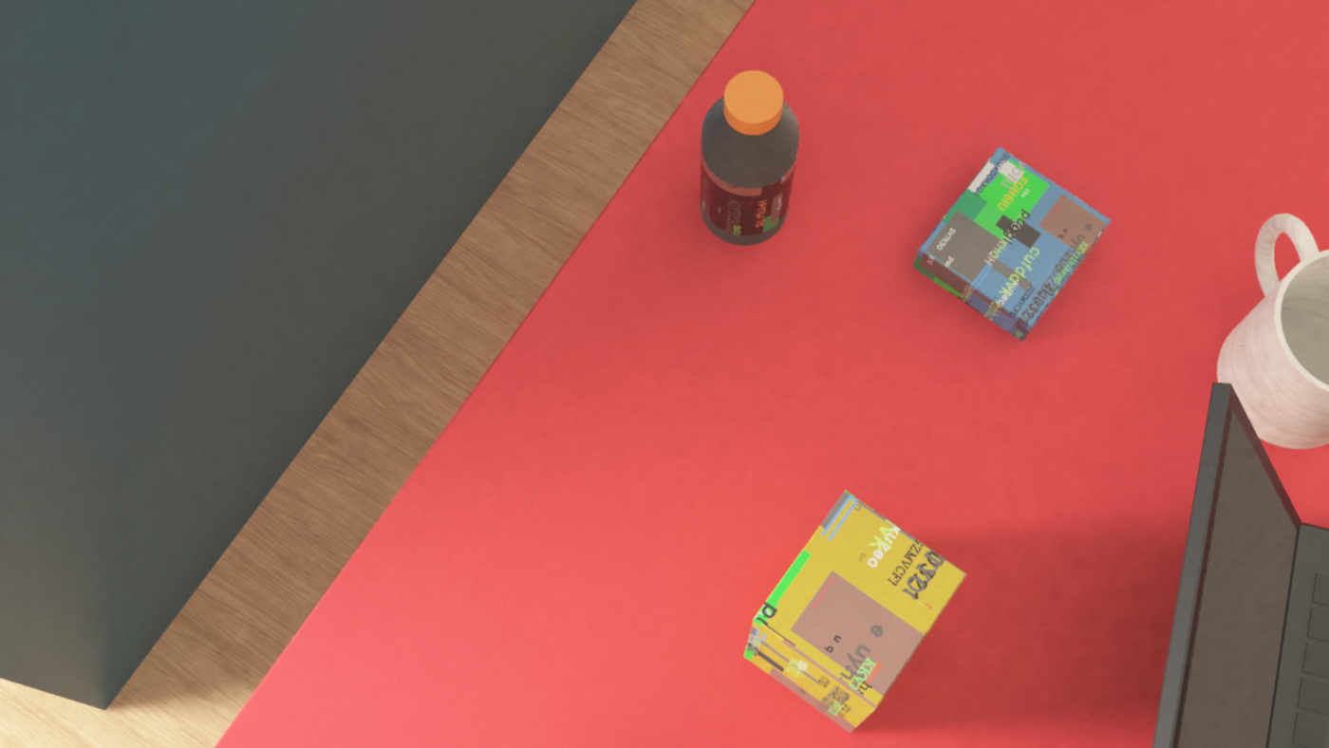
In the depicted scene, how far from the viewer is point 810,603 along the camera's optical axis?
728mm

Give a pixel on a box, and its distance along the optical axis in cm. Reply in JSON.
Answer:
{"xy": [851, 611], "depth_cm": 72.6}

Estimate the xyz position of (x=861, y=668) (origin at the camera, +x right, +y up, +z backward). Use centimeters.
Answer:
(9.0, -13.5, -71.8)

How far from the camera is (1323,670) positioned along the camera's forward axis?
82.4 centimetres

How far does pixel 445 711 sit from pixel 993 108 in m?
0.473

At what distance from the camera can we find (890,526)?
0.739m

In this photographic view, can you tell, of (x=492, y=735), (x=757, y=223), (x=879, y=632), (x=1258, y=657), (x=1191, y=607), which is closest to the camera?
(x=1191, y=607)

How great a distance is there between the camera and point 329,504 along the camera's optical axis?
1670 millimetres

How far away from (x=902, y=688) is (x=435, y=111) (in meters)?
0.872

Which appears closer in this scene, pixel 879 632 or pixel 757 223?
pixel 879 632

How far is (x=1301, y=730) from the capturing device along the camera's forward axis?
0.815m

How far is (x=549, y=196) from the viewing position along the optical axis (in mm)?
1779

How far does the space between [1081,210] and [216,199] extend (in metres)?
0.685

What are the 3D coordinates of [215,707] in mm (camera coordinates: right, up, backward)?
(-459, -341, -1605)

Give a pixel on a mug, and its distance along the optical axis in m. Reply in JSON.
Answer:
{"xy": [1265, 354], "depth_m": 0.818}

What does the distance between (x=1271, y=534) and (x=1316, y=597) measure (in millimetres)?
76

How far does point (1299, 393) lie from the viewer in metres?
0.809

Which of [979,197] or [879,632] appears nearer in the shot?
[879,632]

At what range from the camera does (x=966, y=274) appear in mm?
881
